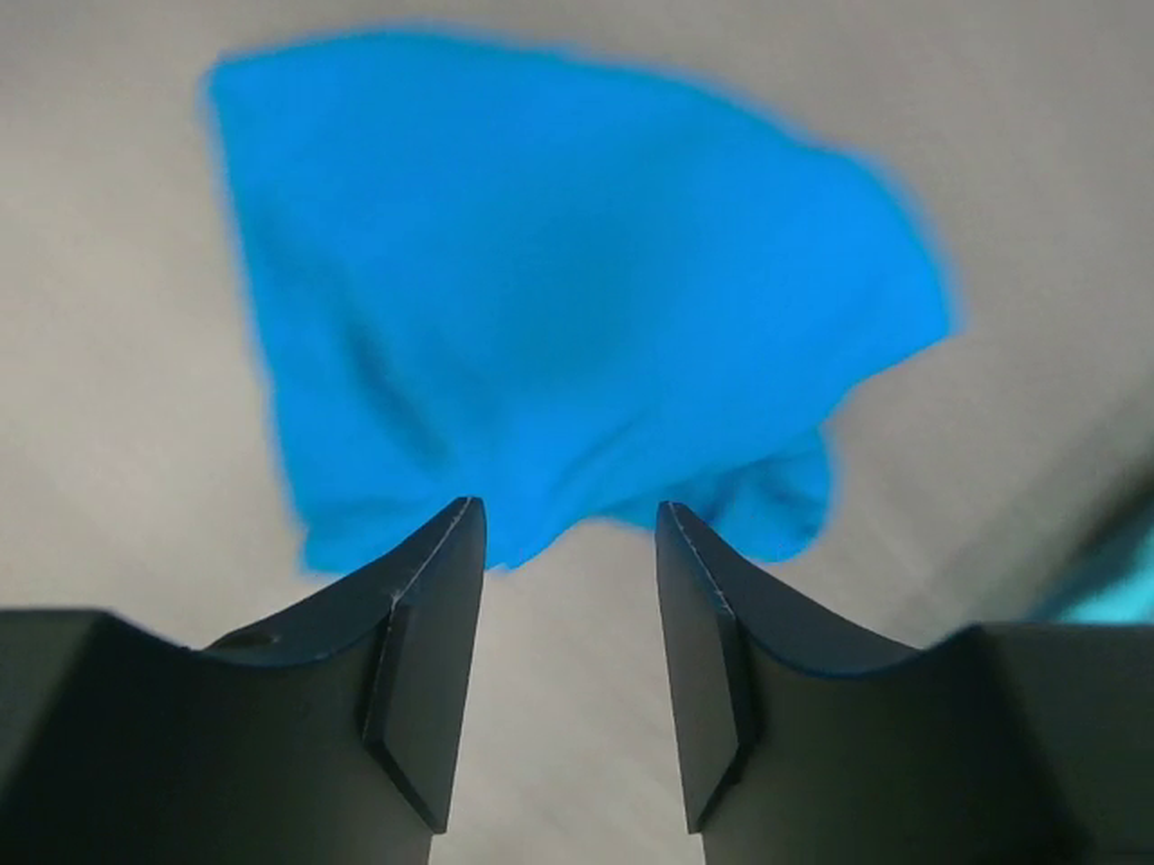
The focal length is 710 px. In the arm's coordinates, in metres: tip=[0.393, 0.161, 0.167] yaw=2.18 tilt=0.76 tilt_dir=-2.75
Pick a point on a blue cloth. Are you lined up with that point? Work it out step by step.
Blue cloth: at (563, 287)
Where the gripper would land if lowered vertically: (503, 429)
Gap right in the image ≈ 0.023 m
Gap up in the image ≈ 0.056 m
Image right, in the arm's axes = (cos(yaw), sin(yaw)) = (cos(2.18), sin(2.18)) = (-0.572, 0.820)
Image up, in the arm's axes = (-sin(yaw), cos(yaw)) = (-0.820, -0.572)
Move = gap right × image right + gap up × image up = 0.023 × (-0.572, 0.820) + 0.056 × (-0.820, -0.572) = (-0.059, -0.013) m
New position = tip + move = (0.393, 0.161) + (-0.059, -0.013) = (0.334, 0.148) m
Distance to move = √((-0.059)² + (-0.013)²) = 0.060 m
Lined up (within 0.02 m)? 0.060 ≥ 0.02, so no
